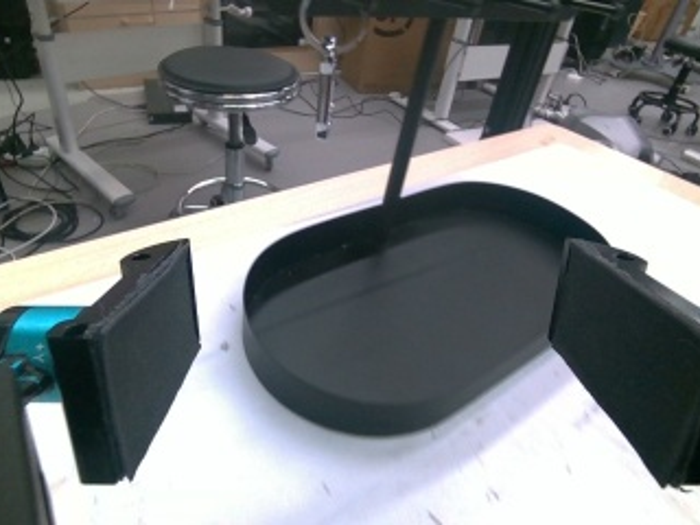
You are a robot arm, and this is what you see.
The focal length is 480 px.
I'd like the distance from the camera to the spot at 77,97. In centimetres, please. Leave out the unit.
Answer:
200.5
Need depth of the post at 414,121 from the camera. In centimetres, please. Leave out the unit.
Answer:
31.4
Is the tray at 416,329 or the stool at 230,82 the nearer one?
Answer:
tray
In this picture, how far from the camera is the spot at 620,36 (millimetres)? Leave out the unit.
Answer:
3853
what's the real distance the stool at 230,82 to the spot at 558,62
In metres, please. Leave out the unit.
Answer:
2.094
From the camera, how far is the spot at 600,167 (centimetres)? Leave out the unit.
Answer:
59.8
